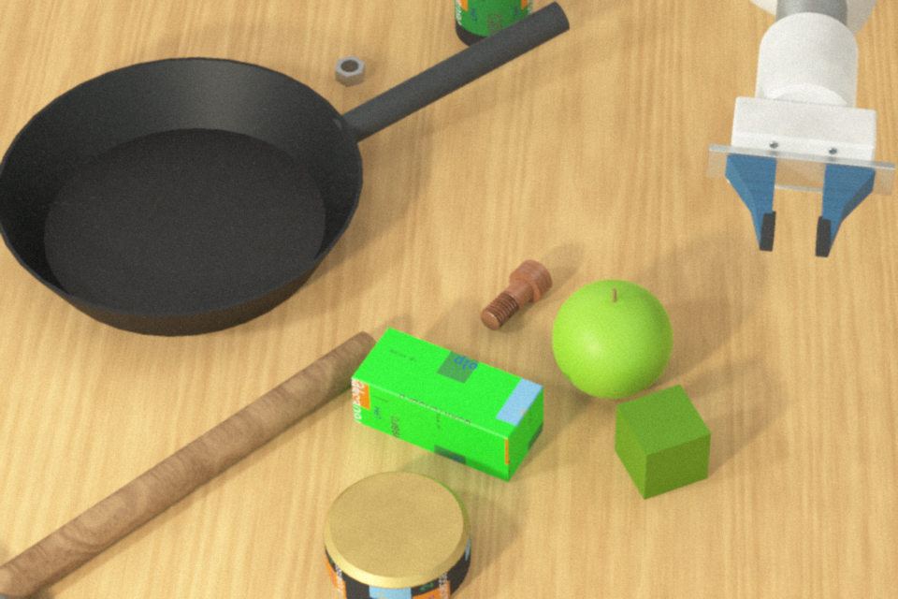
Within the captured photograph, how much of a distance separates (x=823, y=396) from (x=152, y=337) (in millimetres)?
424

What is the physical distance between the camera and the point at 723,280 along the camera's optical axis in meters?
1.642

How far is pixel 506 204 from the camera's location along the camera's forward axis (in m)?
1.693

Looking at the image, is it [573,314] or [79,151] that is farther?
[79,151]

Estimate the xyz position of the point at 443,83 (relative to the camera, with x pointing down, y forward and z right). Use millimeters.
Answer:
(-144, 1697, -3)

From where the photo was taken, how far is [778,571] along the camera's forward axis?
4.865ft

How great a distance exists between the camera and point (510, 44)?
170.5 centimetres

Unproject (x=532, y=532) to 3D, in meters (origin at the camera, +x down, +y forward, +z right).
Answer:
(0.138, 1.506, 0.050)

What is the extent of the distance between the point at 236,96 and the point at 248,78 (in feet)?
0.053

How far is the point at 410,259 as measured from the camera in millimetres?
1660

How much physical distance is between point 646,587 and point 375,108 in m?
0.398

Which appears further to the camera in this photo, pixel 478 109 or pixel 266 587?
pixel 478 109

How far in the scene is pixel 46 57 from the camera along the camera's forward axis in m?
1.803

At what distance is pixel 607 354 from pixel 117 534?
310 mm

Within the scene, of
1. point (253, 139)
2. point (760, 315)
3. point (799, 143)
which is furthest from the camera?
point (253, 139)

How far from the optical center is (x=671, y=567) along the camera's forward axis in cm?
148.6

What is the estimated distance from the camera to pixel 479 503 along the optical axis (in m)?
1.522
